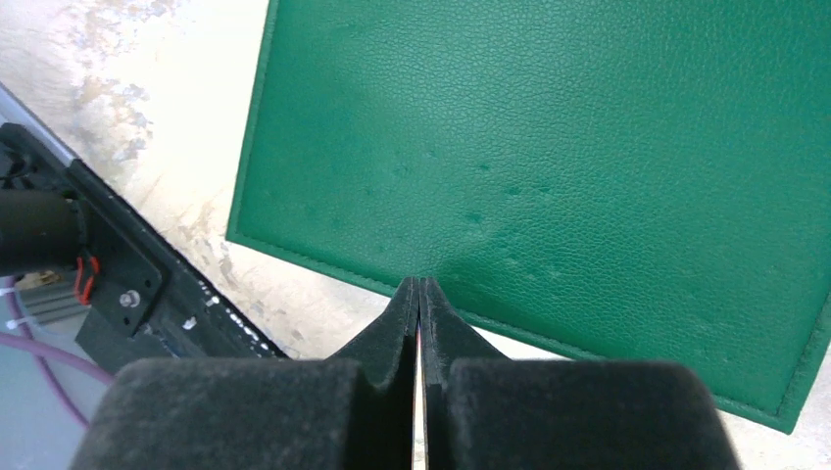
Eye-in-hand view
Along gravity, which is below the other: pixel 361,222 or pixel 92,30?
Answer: pixel 92,30
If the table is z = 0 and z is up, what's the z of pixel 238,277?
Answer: 0.0 centimetres
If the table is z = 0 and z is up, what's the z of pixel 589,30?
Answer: 9.7 centimetres
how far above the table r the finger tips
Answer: 11.2 centimetres
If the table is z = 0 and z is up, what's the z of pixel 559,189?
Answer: 9.6 centimetres
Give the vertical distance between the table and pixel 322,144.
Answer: 9.4 centimetres
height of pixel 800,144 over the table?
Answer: 9.6 centimetres
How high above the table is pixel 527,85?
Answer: 9.6 centimetres
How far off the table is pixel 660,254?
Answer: 9.7 centimetres
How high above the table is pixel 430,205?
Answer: 9.5 centimetres
